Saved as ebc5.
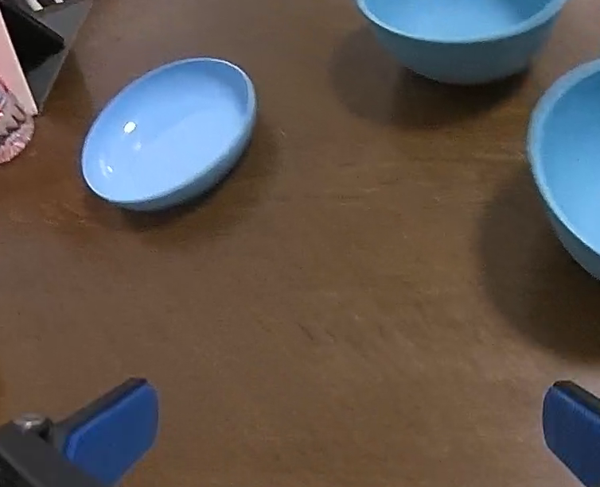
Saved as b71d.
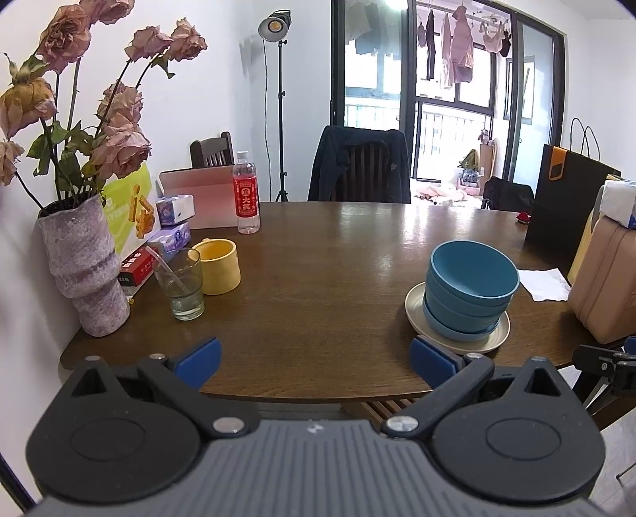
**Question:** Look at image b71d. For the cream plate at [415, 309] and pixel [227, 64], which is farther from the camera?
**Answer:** Pixel [227, 64].

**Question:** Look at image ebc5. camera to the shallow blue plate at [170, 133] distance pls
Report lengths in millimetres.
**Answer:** 474 millimeters.

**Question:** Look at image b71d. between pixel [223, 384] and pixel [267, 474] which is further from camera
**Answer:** Pixel [223, 384].

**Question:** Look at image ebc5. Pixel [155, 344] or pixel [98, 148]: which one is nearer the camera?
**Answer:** Pixel [155, 344].

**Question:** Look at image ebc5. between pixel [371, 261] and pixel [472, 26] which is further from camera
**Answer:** Pixel [472, 26].

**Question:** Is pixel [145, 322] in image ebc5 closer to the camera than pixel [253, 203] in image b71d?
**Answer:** Yes.

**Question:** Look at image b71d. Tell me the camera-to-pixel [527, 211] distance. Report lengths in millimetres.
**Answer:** 2084 millimeters.

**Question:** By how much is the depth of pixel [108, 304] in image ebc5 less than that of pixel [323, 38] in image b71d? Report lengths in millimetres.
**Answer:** 1333 millimeters.

